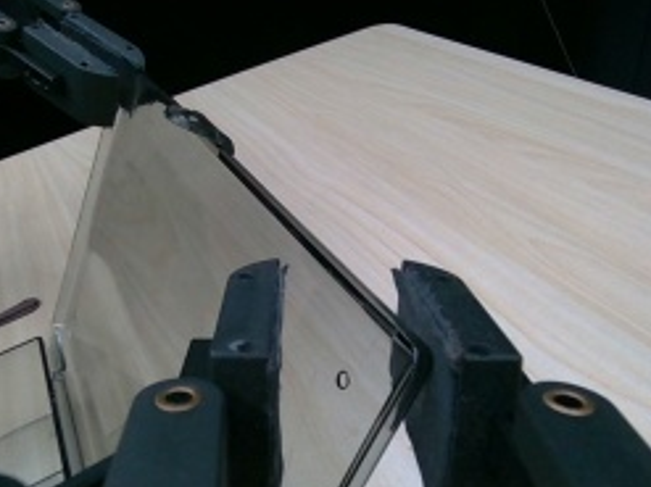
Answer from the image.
**Question:** From where this photo was taken, how far away is the lid located at x=175, y=238?
A: 287mm
B: 176mm
**Answer:** B

**Question:** Next, the distance between the lid located at x=175, y=238 and the surface at x=351, y=293.
A: 64mm
B: 99mm
**Answer:** B

**Question:** Taking 620mm as the threshold, is the surface at x=610, y=348 beyond it from the camera?
A: No
B: Yes
**Answer:** A

**Question:** Compute the norm of the vector from the surface at x=496, y=351 to the surface at x=465, y=96.
A: 814mm
B: 438mm
C: 235mm
**Answer:** B

**Question:** From the surface at x=330, y=351, how far is the surface at x=610, y=348?
A: 211mm
B: 408mm
C: 109mm
D: 56mm
**Answer:** A

**Question:** Camera-to-surface at x=496, y=351 range?
A: 110mm
B: 34mm
C: 50mm
D: 74mm
**Answer:** D

**Question:** The surface at x=465, y=96 — depth?
A: 340mm
B: 481mm
C: 240mm
D: 680mm
**Answer:** B

**Question:** which is deeper the surface at x=333, y=80 or the surface at x=251, y=296
A: the surface at x=251, y=296
B: the surface at x=333, y=80
**Answer:** B

